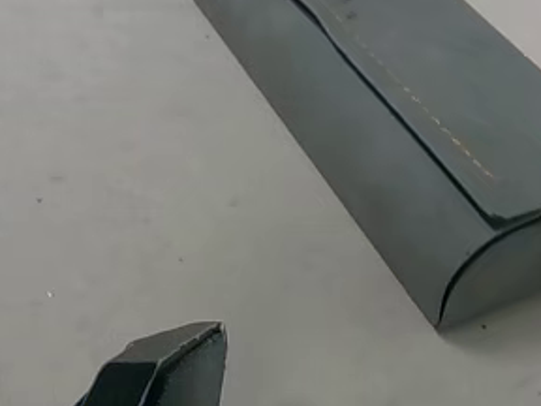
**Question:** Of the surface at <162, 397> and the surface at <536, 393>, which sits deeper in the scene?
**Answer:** the surface at <536, 393>

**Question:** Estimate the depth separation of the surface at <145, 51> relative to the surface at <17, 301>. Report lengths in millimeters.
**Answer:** about 60 millimetres

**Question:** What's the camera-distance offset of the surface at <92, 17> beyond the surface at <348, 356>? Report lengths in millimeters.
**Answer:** about 70 millimetres

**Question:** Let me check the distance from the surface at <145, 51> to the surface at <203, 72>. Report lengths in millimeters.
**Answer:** about 17 millimetres

